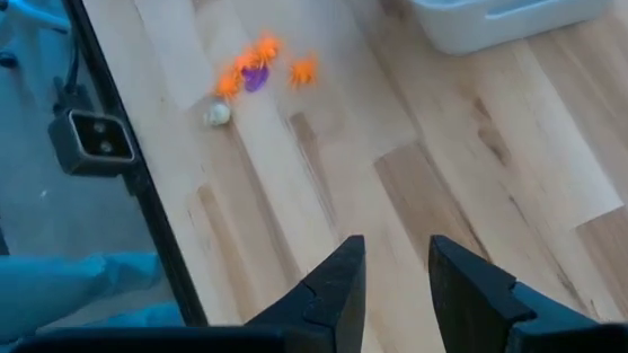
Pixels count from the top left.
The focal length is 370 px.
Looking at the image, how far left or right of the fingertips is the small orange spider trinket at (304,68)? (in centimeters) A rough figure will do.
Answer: Left: 6 centimeters.
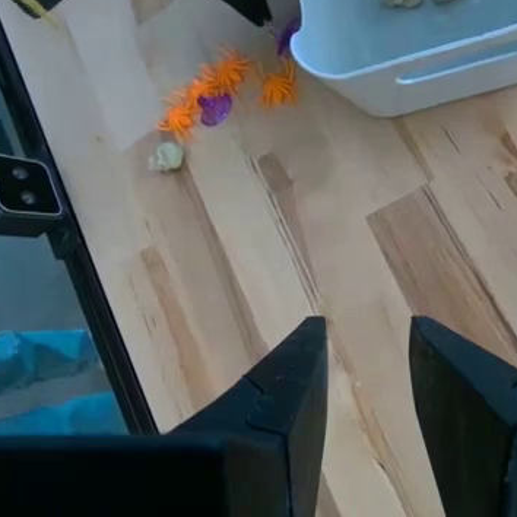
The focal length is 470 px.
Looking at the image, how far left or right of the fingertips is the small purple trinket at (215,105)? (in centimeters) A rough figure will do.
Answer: Left: 8 centimeters.
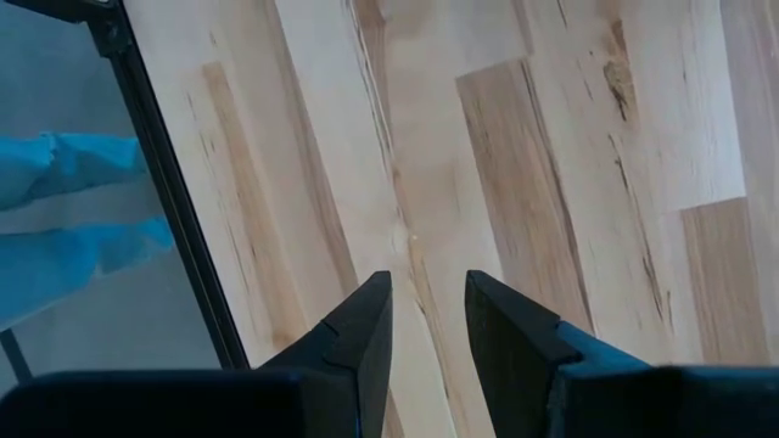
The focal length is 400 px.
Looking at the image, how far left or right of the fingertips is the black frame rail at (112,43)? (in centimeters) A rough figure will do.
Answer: Left: 19 centimeters.
